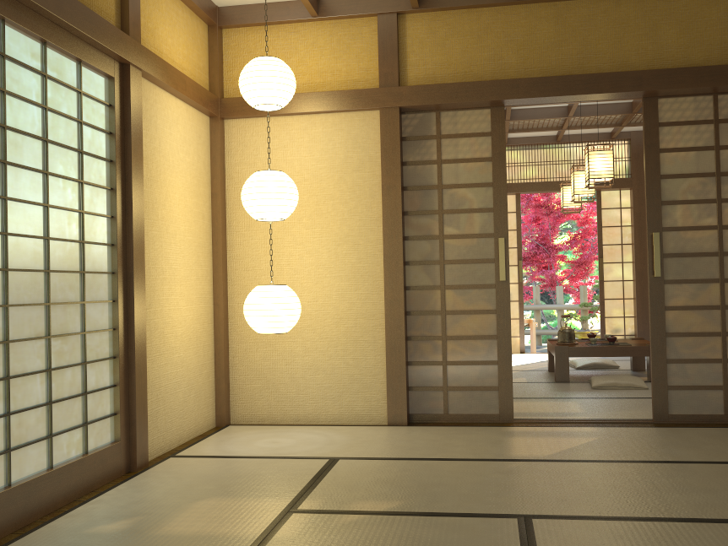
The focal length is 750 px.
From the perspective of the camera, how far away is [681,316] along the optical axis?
508 cm

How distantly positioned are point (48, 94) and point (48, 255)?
2.44 feet

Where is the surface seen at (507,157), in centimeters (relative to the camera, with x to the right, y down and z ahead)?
(200, -162, 1044)

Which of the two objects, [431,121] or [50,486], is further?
[431,121]

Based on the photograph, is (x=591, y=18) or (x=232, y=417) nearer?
(x=591, y=18)

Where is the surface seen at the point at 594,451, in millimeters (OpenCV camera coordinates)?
(1305, 1010, 4237)

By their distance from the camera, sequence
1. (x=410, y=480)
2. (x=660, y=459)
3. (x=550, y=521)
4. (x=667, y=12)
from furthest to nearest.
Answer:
(x=667, y=12)
(x=660, y=459)
(x=410, y=480)
(x=550, y=521)

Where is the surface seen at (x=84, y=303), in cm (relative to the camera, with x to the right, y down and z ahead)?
(-138, 15, 370)

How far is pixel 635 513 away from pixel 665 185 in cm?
275

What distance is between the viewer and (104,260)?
3931 mm

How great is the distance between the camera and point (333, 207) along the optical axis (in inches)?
211

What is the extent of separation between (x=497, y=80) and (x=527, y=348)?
308 inches

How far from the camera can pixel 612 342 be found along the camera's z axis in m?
7.35

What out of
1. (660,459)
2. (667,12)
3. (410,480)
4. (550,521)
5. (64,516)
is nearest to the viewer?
(550,521)

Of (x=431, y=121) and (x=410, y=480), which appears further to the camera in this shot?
(x=431, y=121)

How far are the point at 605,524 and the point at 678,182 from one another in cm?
294

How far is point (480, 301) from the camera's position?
17.4ft

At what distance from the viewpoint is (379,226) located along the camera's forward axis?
5.30 m

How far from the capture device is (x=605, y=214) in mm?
10313

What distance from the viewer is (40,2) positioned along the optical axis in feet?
10.7

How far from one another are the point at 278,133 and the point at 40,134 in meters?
2.24

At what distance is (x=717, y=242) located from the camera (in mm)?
5048

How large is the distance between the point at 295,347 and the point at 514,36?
267cm
